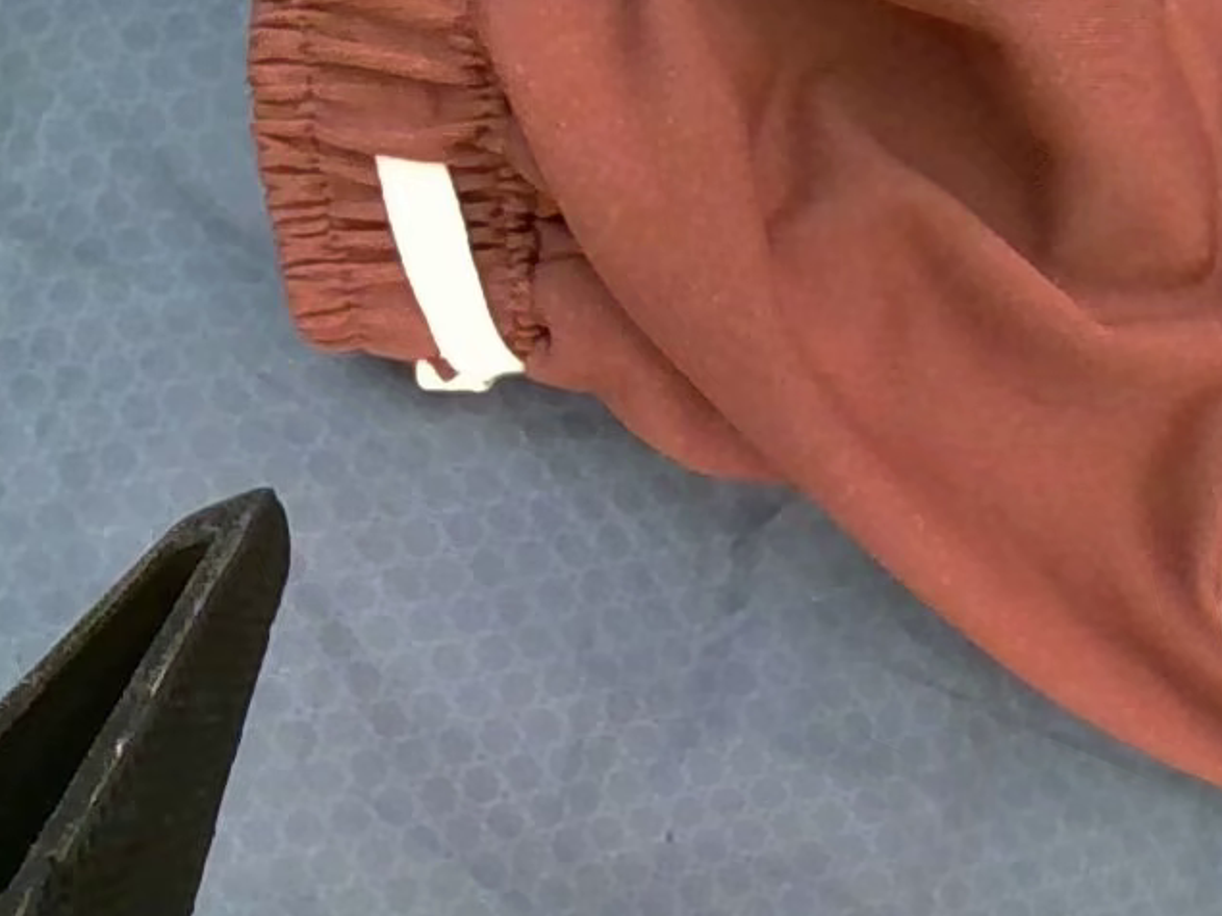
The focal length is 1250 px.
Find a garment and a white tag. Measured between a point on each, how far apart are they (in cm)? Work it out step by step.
Garment: pixel (1055, 216), depth ≈ 19.5 cm
White tag: pixel (422, 206), depth ≈ 18.3 cm
Gap across the image ≈ 9.7 cm
Depth gap = 19.5 - 18.3 = 1.2 cm
Straight-line distance = √(gap across the image² + depth gap²) = √(9.7² + 1.2²) = 9.8 cm
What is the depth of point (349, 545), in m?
0.219
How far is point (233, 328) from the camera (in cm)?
21.8
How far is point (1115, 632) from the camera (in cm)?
21.3
